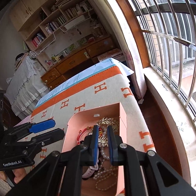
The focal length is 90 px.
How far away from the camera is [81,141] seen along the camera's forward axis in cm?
20.2

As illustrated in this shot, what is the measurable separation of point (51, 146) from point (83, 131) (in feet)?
0.489

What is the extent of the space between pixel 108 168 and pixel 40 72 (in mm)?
1696

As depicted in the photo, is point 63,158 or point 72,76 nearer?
point 63,158

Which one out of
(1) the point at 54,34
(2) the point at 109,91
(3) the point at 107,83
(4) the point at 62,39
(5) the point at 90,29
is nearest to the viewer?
(2) the point at 109,91

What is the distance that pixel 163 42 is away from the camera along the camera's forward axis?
43.1 centimetres

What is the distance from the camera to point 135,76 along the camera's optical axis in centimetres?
73.9

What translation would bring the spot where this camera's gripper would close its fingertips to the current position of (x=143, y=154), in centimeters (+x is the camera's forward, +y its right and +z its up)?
(-6.5, 3.2, -0.4)

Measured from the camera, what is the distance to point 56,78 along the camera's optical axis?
4.155 feet

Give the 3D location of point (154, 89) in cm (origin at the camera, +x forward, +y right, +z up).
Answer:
(67.7, 47.2, 8.0)

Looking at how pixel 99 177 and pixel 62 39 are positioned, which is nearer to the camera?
pixel 99 177

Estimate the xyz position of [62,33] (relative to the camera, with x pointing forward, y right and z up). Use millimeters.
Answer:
(1239, -623, 1141)

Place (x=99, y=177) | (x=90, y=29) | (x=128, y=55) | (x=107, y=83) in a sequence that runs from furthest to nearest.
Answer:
(x=90, y=29) → (x=128, y=55) → (x=107, y=83) → (x=99, y=177)

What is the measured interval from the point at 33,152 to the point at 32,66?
1645 mm

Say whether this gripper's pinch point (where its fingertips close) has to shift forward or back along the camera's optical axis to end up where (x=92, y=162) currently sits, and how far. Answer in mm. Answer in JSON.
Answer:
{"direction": "back", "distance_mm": 65}

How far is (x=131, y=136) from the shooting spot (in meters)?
0.166

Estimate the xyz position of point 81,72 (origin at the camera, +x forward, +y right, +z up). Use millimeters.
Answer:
(557, -104, 162)

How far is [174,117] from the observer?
1.356 feet

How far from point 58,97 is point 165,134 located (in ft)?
2.768

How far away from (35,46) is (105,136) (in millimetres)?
1829

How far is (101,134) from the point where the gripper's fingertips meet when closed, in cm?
6.9

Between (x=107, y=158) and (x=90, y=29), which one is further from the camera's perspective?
(x=90, y=29)

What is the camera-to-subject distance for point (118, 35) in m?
0.543

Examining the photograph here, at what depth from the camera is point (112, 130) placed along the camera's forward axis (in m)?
0.103

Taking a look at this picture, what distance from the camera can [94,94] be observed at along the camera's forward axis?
326 mm

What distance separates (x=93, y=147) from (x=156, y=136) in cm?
78.0

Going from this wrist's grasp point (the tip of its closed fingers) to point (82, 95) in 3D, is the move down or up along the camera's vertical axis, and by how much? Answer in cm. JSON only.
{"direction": "up", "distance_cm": 5.5}
